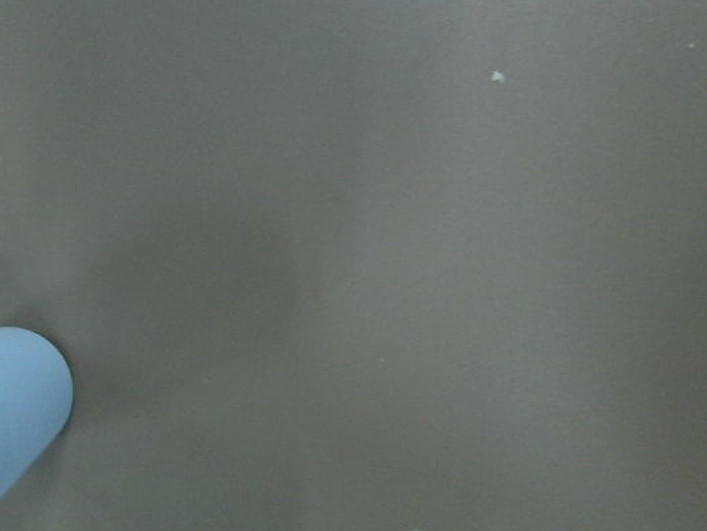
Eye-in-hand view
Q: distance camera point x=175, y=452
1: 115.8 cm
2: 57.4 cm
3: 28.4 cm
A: 3: 28.4 cm
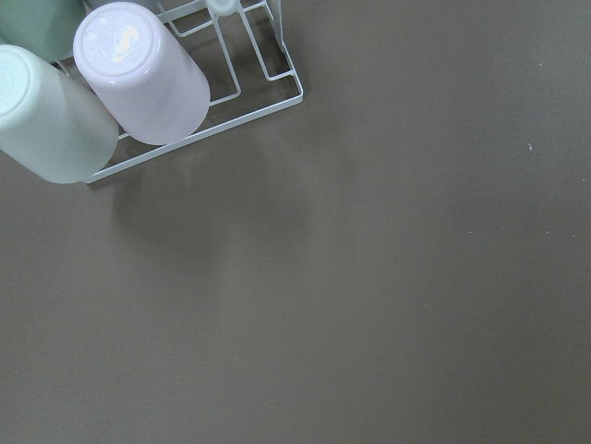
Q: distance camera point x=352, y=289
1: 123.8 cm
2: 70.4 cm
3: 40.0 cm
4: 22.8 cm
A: 3: 40.0 cm
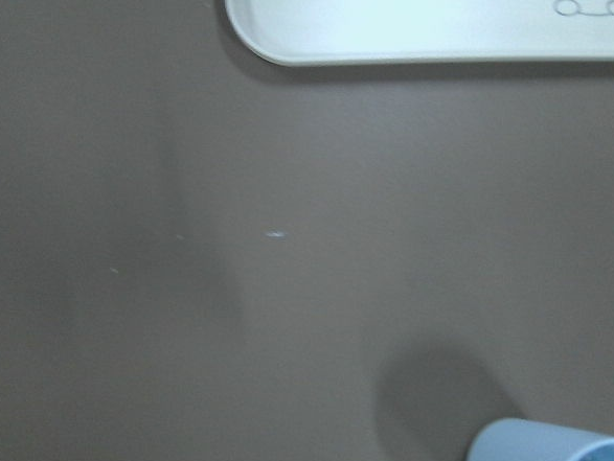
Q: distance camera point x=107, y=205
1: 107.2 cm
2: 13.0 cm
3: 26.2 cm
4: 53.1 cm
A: 3: 26.2 cm
